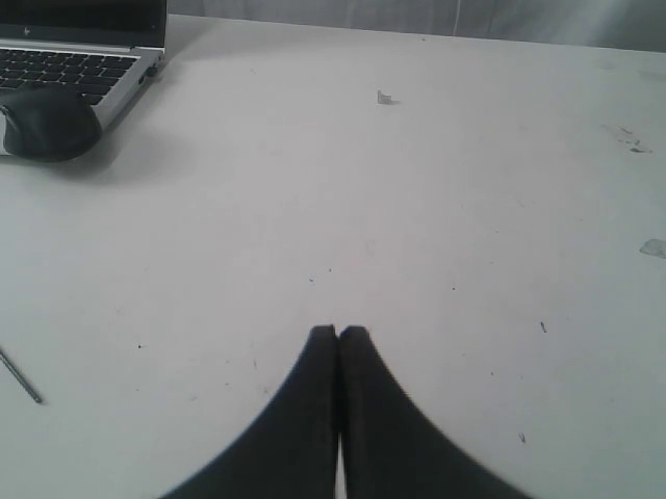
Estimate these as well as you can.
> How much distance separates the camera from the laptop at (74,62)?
The z-distance from the camera to the laptop at (74,62) is 0.494 metres.
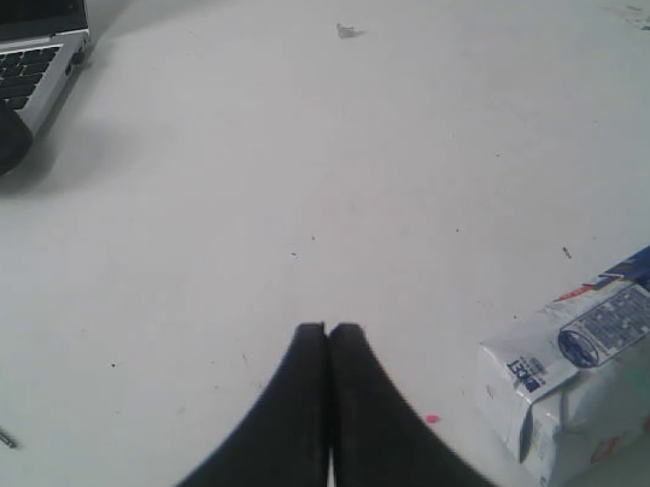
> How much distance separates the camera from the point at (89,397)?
The z-distance from the camera to the point at (89,397) is 0.278 metres.
